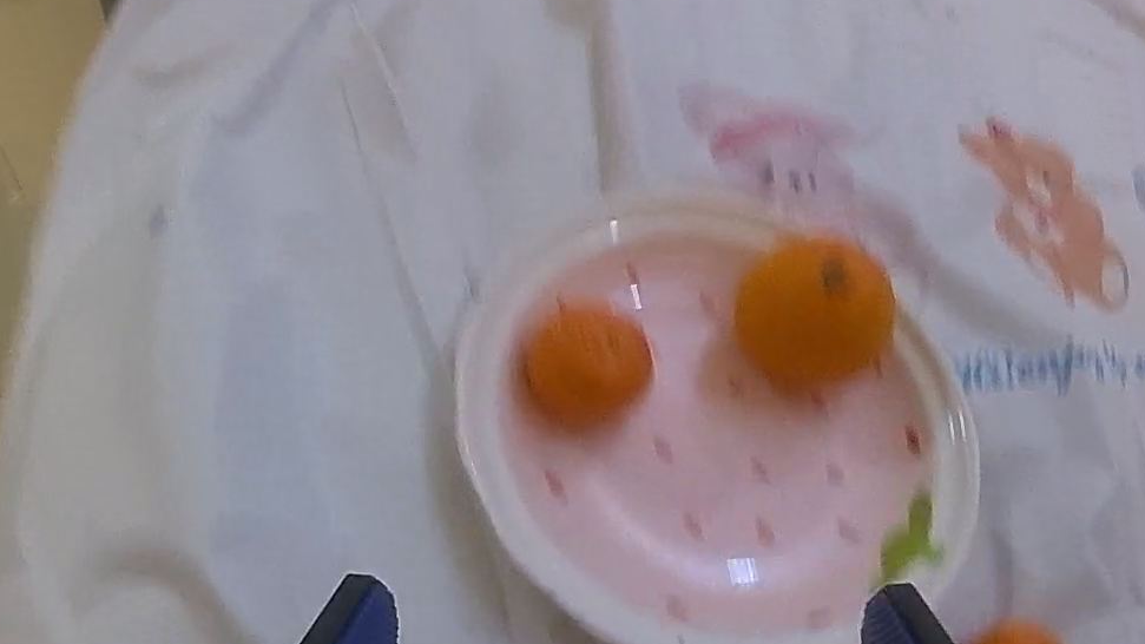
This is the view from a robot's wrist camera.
[request] Not the length, the width: how wide is the small mandarin? Answer in a sentence.
[reply] The real-world width of the small mandarin is close to 4.7 centimetres.
[request] Tell me the distance from the viewpoint to the pink plate. Answer in a sentence.
[reply] The pink plate appears at a camera distance of 25.4 centimetres.
